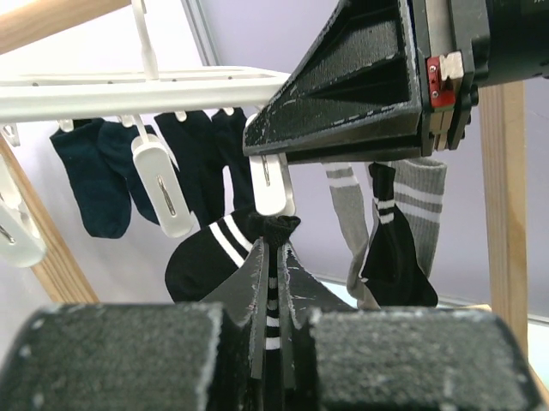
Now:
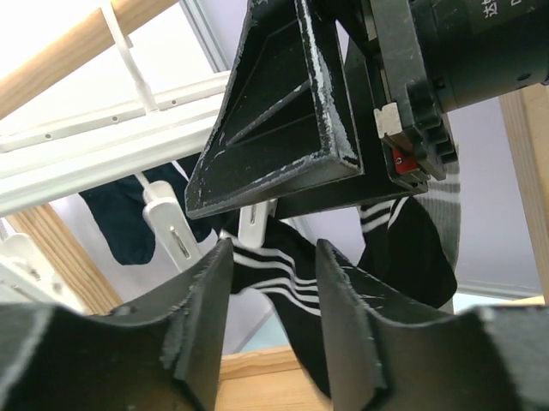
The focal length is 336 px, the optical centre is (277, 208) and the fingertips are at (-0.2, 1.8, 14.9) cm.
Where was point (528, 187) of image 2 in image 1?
[495, 198]
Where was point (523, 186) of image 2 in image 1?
[490, 197]
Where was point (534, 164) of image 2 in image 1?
[504, 177]
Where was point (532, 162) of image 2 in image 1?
[502, 175]
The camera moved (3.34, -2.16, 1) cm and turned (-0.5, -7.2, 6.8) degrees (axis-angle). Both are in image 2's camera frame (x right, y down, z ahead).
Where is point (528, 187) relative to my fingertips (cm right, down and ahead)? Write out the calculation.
Match in image 1: (495, 198)
Lens distortion: small
Without the rotation = (495, 198) rotated by (0.5, 7.2, -6.8) degrees = (557, 163)
Shift in x = 557 - 528 = 29 px
Pixels from centre = 557 - 277 = 280 px
Depth = (focal length × move right - pixels from centre × move ahead) / shift = (336 × 3.34 - 280 × 1) / 29 = (1122.24 - 280) / 29 = 842.24 / 29 = 29.0 cm
Right of the camera ≈ 22.0 cm
Down from the camera ≈ -1.8 cm
Offset = (right, down, depth) - fingertips = (22.0, -1.8, 29.0) - (-0.2, 1.8, 14.9) = (22.2, -3.6, 14.1) cm
Between the fingers? no
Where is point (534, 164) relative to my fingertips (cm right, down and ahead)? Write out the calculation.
Match in image 1: (504, 177)
Lens distortion: small
Without the rotation = (504, 177) rotated by (0.5, 7.2, -6.8) degrees = (566, 139)
Shift in x = 566 - 534 = 32 px
Pixels from centre = 566 - 277 = 289 px
Depth = (focal length × move right - pixels from centre × move ahead) / shift = (336 × 3.34 - 289 × 1) / 32 = (1122.24 - 289) / 32 = 833.24 / 32 = 26.0 cm
Right of the camera ≈ 20.2 cm
Down from the camera ≈ -3.4 cm
Offset = (right, down, depth) - fingertips = (20.2, -3.4, 26.0) - (-0.2, 1.8, 14.9) = (20.4, -5.2, 11.1) cm
Between the fingers? no
